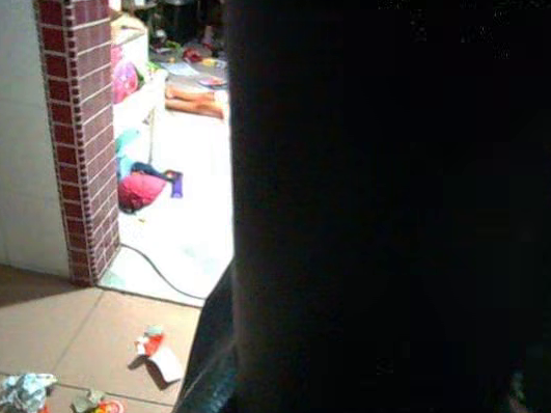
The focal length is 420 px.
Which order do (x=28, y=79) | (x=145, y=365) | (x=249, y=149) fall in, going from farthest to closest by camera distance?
(x=145, y=365) > (x=28, y=79) > (x=249, y=149)

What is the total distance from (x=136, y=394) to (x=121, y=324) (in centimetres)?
18.8

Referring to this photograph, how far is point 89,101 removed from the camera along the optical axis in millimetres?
878

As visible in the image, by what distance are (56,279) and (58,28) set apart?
25.42 inches

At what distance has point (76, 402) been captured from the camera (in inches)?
34.37

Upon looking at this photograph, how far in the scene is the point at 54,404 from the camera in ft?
2.84

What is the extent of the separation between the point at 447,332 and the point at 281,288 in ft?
0.09

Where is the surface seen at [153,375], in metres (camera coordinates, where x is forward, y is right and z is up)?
(0.943, -0.267, -0.368)

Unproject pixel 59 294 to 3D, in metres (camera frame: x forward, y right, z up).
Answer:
(1.076, -0.543, -0.220)

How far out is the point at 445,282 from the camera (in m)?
0.06

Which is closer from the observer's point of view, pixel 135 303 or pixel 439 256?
pixel 439 256

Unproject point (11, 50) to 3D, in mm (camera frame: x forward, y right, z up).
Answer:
(798, -505, 300)

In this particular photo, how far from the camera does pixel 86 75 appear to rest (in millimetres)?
846

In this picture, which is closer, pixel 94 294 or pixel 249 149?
pixel 249 149

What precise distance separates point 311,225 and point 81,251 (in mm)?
1114

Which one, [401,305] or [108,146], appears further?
[108,146]

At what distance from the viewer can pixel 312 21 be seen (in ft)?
0.17

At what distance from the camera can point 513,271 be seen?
2.39 inches

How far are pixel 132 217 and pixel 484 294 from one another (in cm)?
138.7

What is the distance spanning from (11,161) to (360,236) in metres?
1.07

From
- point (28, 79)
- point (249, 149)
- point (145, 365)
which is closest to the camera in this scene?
point (249, 149)

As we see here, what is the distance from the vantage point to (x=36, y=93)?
0.84 metres

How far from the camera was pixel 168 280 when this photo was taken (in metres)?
1.17
